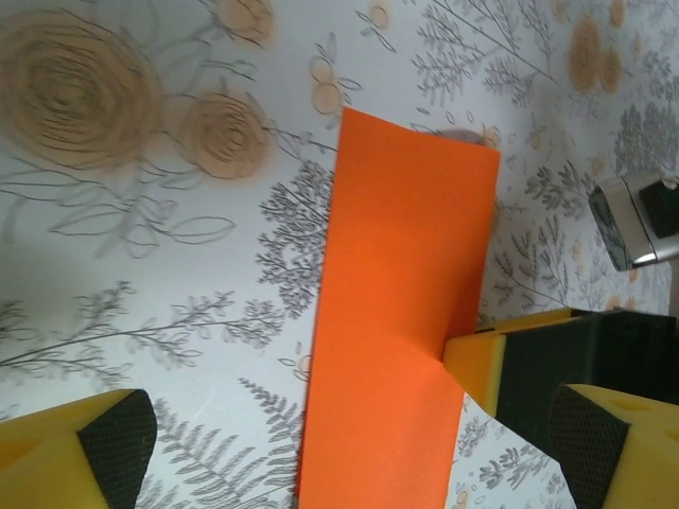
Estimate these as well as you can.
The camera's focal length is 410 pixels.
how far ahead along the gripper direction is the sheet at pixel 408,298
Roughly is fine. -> 10 centimeters
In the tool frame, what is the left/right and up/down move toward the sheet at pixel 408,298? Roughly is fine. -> 3 centimeters right / 3 centimeters down
